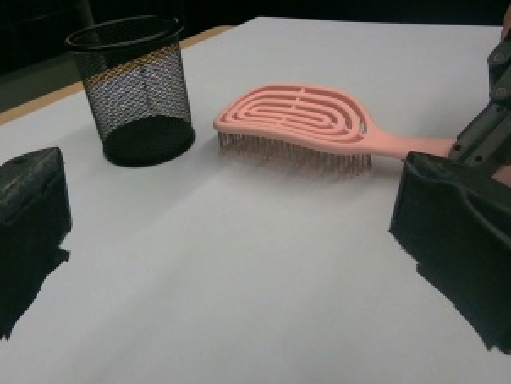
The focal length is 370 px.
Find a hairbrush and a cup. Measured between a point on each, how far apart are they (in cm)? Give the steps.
Hairbrush: pixel (303, 124), depth ≈ 26.4 cm
Cup: pixel (126, 53), depth ≈ 24.9 cm
Offset across the image ≈ 13.3 cm
Depth offset = 26.4 - 24.9 = 1.5 cm
Straight-line distance = √(offset across the image² + depth offset²) = √(13.3² + 1.5²) = 13.4 cm
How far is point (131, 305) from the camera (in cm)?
19.2
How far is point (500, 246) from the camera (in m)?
0.062
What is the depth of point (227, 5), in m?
1.480
